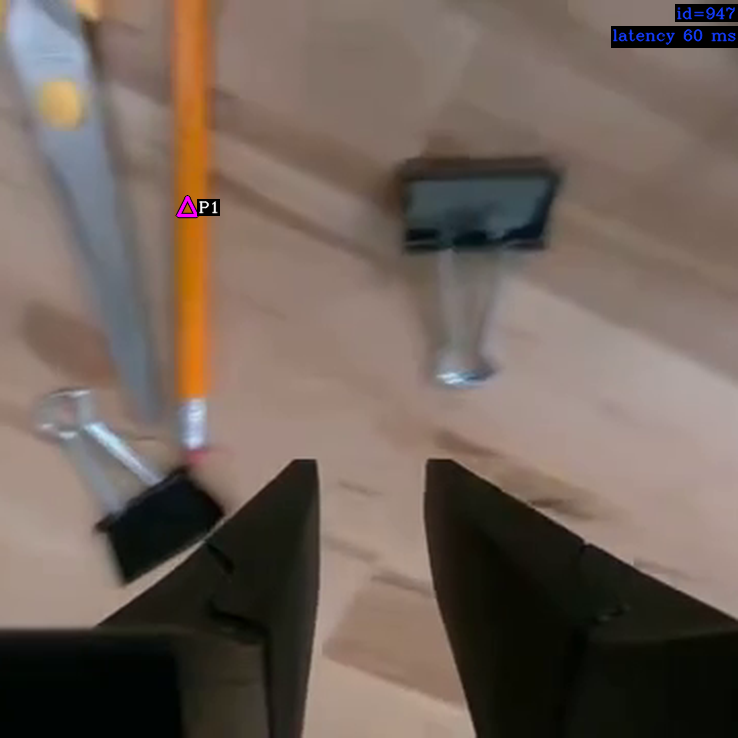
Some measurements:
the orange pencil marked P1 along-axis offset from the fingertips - 6 centimeters
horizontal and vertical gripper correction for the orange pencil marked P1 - Left 4 centimeters, up 4 centimeters
